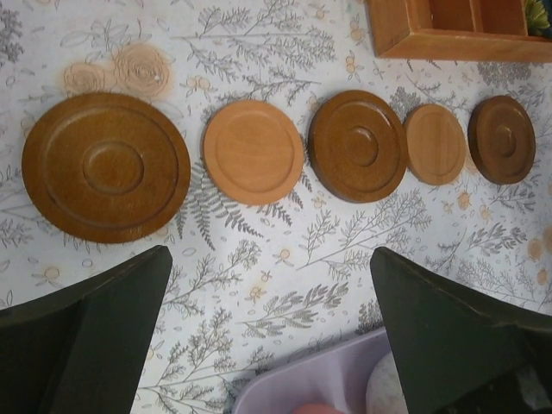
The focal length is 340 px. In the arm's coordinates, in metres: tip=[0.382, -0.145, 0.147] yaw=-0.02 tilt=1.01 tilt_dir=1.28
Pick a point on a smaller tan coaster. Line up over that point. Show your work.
Smaller tan coaster: pixel (435, 138)
Where the gripper would land: (206, 246)
Gap right in the picture: about 0.245 m
Gap up in the picture: about 0.116 m
Picture right, in the arm's axes = (cos(yaw), sin(yaw)) = (cos(-0.02), sin(-0.02)) = (1.000, -0.020)
Picture up, in the arm's axes = (-sin(yaw), cos(yaw)) = (0.020, 1.000)
Move = gap right * picture right + gap up * picture up = 0.245 * (1.000, -0.020) + 0.116 * (0.020, 1.000) = (0.247, 0.111) m
New position = tip + move = (0.382, -0.145) + (0.247, 0.111) = (0.629, -0.034) m
Distance to move = sqrt(0.247^2 + 0.111^2) = 0.271 m
Lined up to begin with (within 0.02 m)? 0.271 >= 0.02, so no
